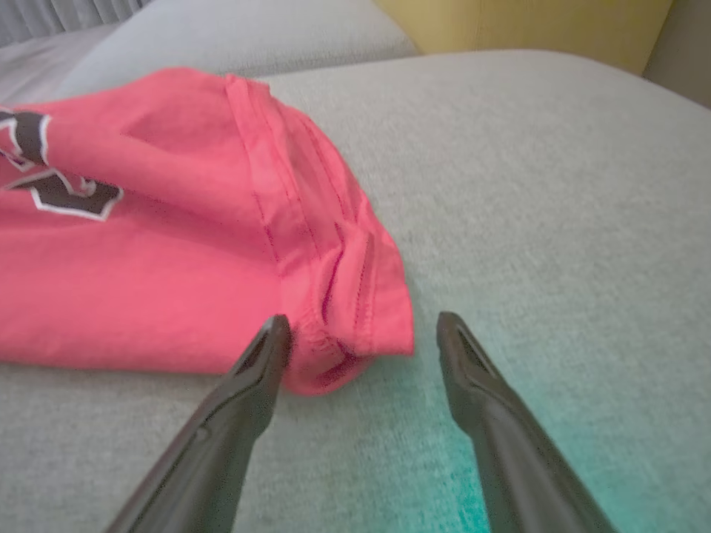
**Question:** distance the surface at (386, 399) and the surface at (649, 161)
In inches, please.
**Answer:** 7.8 in

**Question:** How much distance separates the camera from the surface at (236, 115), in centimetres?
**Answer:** Estimated at 19.2 cm.

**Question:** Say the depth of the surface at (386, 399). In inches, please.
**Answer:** 4.5 in.

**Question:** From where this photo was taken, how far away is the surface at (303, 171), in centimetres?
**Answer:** Somewhere near 15.6 cm.

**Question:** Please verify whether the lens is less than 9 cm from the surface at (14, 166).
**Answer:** No.

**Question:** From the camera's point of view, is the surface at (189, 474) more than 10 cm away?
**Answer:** No.

